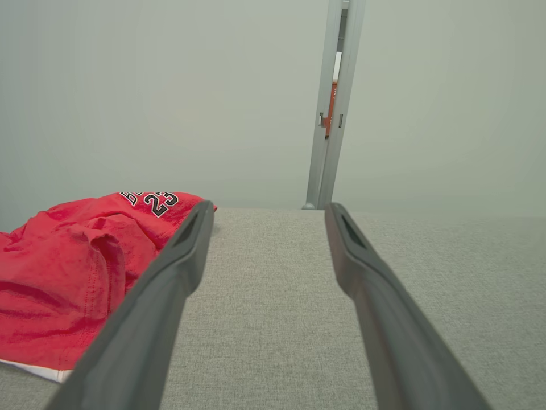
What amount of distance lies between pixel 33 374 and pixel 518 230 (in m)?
0.681

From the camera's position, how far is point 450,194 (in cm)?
83.0

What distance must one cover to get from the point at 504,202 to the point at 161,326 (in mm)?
1078

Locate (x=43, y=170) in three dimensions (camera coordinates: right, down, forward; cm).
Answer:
(-63.0, -9.4, 71.5)

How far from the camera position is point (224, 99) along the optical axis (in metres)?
0.674

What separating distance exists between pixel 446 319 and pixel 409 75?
2.000 ft

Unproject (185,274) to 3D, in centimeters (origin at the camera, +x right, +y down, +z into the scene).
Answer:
(-2.5, 2.0, 7.8)

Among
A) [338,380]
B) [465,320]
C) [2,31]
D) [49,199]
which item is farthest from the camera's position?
[49,199]

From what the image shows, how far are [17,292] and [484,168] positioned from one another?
1025 mm

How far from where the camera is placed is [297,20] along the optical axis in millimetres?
614

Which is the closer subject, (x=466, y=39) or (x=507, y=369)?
(x=507, y=369)

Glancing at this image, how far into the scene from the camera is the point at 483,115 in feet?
2.410

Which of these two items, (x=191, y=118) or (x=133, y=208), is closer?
(x=133, y=208)

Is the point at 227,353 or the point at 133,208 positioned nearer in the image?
the point at 227,353

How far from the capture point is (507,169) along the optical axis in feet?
2.648

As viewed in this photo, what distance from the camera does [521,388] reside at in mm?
230

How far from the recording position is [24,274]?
0.224 metres

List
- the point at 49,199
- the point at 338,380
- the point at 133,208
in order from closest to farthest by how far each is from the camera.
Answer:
the point at 338,380 → the point at 133,208 → the point at 49,199

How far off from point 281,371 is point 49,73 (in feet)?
2.641

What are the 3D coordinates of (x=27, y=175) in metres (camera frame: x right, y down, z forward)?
(-0.680, -0.081, 0.717)

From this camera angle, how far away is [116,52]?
61.1cm

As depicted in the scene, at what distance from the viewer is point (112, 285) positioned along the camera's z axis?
24.2 cm

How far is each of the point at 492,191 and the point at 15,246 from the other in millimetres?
1094
